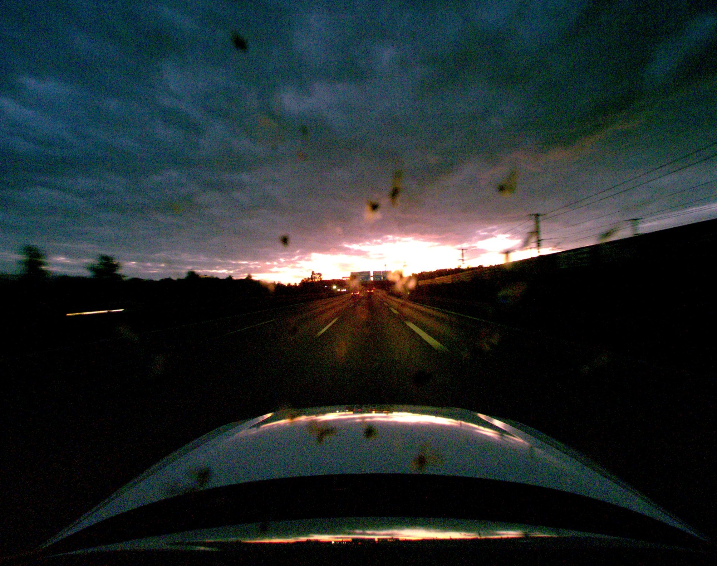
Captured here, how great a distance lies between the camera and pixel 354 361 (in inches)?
253

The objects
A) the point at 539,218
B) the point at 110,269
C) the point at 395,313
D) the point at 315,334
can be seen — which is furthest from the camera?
the point at 539,218

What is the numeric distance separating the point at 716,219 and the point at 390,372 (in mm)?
25217

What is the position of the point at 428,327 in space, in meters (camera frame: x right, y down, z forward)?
(2.77, 1.77, 11.82)

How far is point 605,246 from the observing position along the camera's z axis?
26.7 meters

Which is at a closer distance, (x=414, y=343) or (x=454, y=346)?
(x=454, y=346)

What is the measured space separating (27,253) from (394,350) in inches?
2028

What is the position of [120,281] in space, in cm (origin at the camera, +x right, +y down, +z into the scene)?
(-3513, -18, 4574)

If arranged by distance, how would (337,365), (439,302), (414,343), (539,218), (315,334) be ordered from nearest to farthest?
(337,365) → (414,343) → (315,334) → (439,302) → (539,218)

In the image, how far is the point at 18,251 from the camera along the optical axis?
37.4 metres

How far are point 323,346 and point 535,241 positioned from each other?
5651 cm

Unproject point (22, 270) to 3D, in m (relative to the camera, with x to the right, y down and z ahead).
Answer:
(-40.31, -1.39, 37.49)

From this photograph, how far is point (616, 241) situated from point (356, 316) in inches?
950

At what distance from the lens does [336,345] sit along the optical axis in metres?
8.39

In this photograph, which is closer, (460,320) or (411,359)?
(411,359)

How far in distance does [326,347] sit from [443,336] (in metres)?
3.84

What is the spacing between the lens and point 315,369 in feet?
19.4

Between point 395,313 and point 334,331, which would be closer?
point 334,331

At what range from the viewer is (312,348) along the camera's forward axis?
7997 millimetres

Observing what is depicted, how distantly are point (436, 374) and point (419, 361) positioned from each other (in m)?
1.02

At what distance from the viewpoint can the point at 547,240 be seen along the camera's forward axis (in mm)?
53771

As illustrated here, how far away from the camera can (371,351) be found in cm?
739

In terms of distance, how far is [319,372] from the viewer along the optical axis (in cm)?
569
